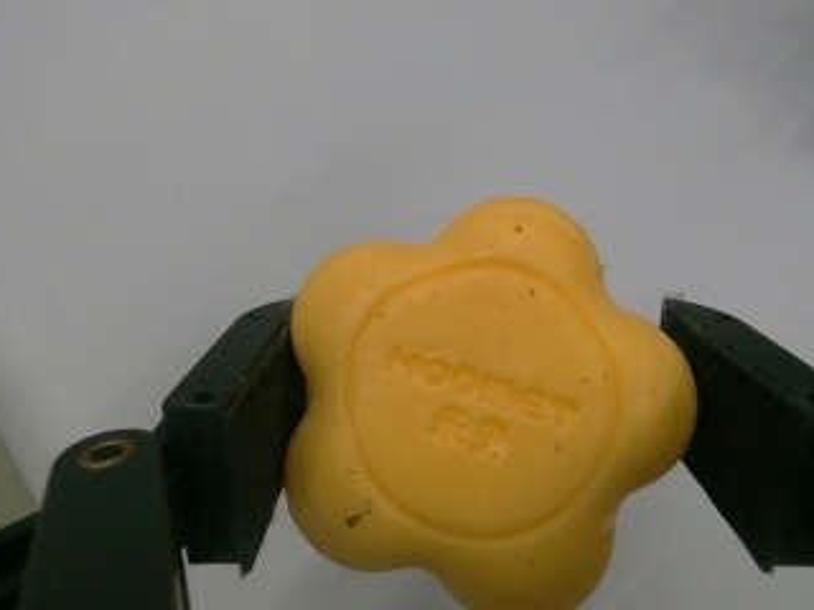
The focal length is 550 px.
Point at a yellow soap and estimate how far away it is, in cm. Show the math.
Location: (502, 410)
Opposite edges: (310, 394), (694, 412)
Apparent size = √((694 - 310)² + (412 - 394)²) = 384 px
Actual size ≈ 5.3 cm
Depth = focal length × actual size / apparent size = 550 × 5.3 / 384 = 7.6 cm
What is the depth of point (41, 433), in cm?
18.5
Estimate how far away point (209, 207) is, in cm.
22.7
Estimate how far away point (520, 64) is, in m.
0.26
